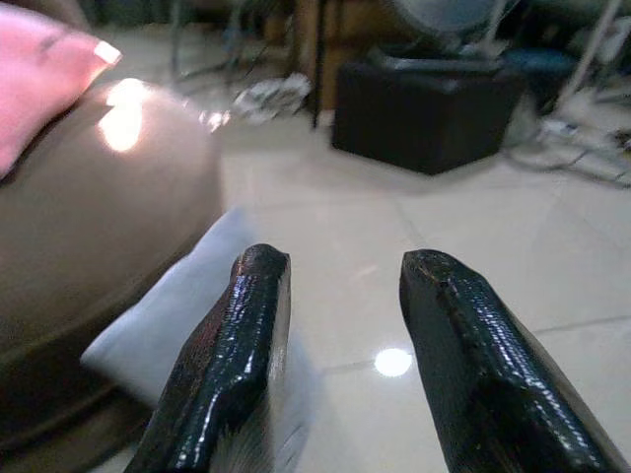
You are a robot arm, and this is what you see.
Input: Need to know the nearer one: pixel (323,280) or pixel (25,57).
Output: pixel (25,57)
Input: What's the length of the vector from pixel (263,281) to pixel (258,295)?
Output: 0.005 metres
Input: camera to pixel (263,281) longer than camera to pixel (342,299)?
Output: nope
